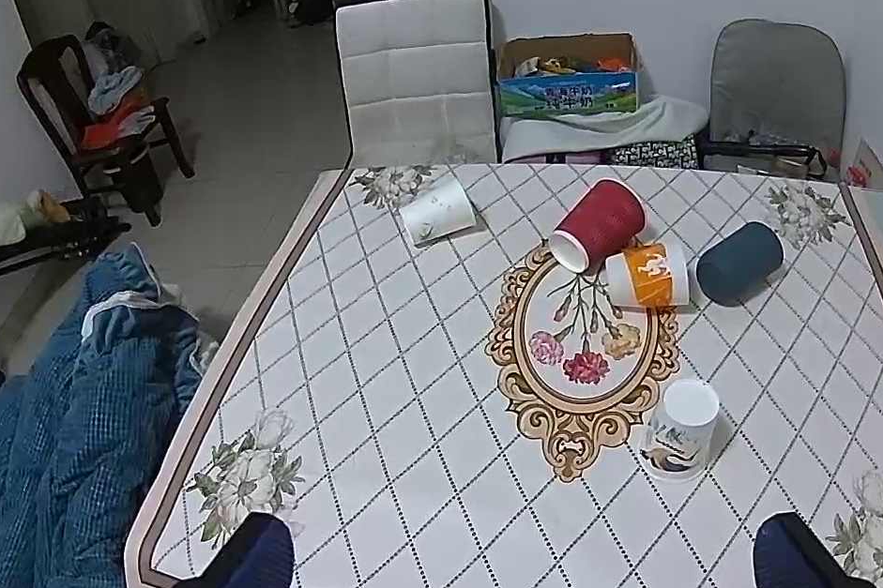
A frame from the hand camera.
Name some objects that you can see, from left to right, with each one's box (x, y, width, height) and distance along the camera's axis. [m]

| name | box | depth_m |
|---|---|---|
| white paper cup | [399, 173, 78, 72] | 0.747 |
| cardboard box | [497, 34, 141, 86] | 1.317 |
| red paper cup | [549, 179, 97, 94] | 0.699 |
| white paper cup | [604, 239, 88, 70] | 0.630 |
| white mug | [640, 378, 81, 101] | 0.498 |
| dark blue cup | [695, 221, 89, 83] | 0.652 |
| gray chair | [698, 19, 148, 159] | 1.366 |

